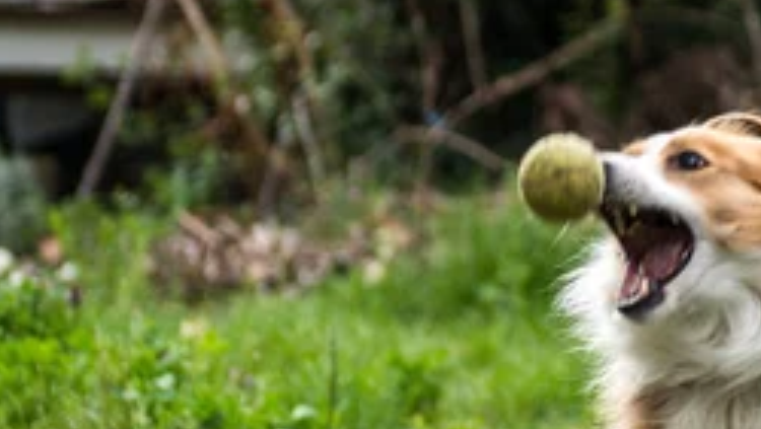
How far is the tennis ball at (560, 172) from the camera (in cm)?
380.9
